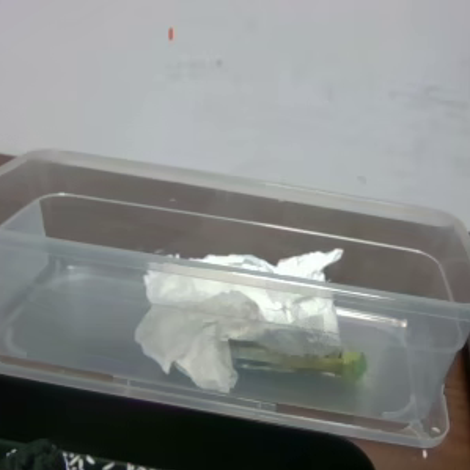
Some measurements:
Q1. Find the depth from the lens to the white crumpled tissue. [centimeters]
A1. 30.5 centimeters

